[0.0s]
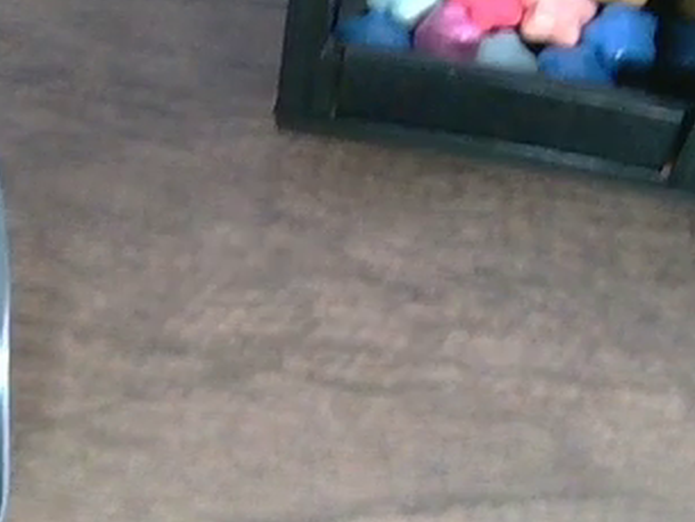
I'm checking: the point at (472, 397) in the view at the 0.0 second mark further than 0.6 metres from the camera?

no

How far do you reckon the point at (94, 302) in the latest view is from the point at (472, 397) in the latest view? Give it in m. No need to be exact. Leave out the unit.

0.11

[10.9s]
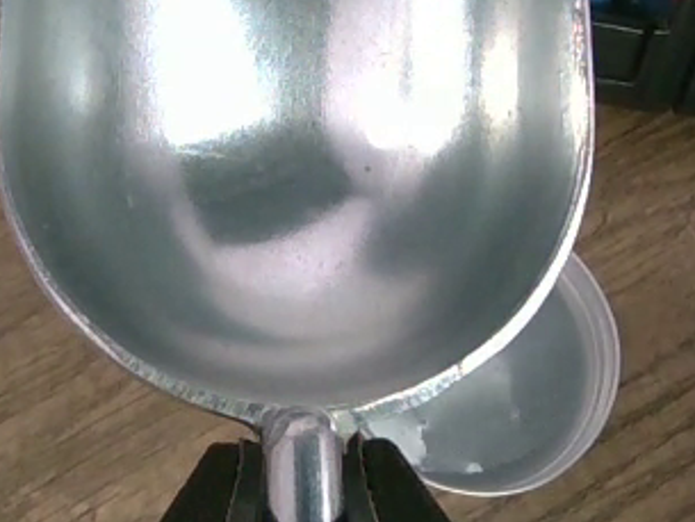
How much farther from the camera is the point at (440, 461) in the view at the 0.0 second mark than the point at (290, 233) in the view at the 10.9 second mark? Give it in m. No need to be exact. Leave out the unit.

0.14

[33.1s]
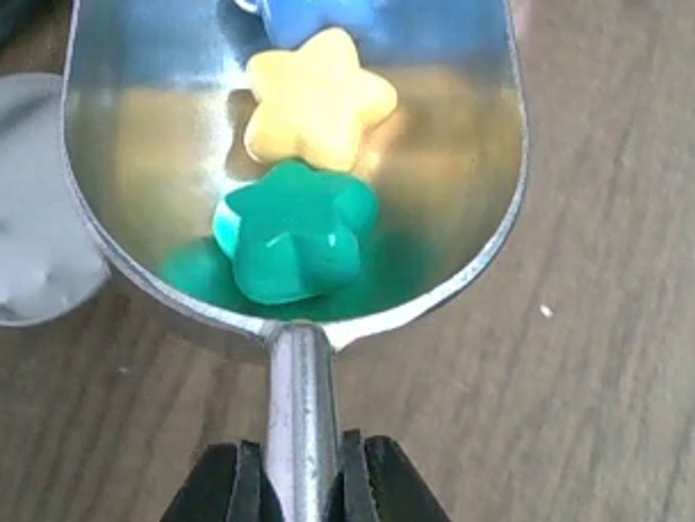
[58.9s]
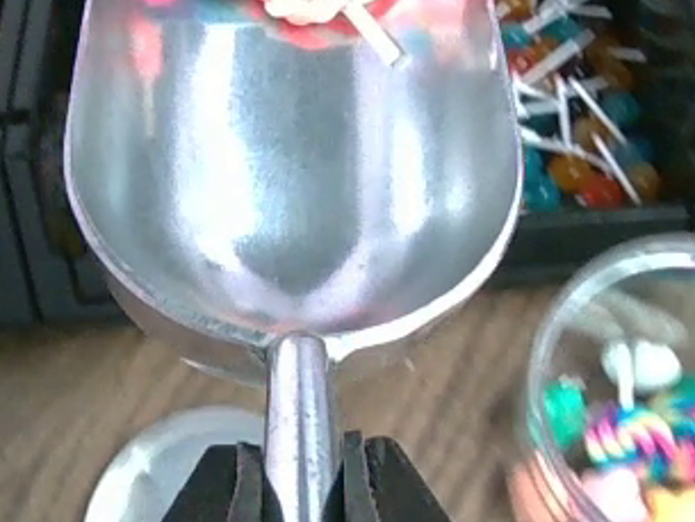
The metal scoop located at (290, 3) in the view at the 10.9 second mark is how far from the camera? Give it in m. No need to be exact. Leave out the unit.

0.12

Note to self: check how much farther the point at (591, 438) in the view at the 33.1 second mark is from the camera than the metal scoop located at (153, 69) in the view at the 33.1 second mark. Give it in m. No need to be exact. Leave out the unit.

0.16

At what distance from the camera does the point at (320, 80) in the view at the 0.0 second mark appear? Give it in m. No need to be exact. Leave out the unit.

0.23

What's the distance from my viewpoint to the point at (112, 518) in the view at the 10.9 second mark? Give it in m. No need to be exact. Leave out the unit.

0.25

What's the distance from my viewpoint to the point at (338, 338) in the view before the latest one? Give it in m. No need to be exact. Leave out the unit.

0.10

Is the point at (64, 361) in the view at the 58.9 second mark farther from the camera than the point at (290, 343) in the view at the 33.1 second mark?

yes

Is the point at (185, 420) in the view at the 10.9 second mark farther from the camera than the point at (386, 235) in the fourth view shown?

yes

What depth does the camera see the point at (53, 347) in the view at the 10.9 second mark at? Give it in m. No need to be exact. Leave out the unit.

0.26

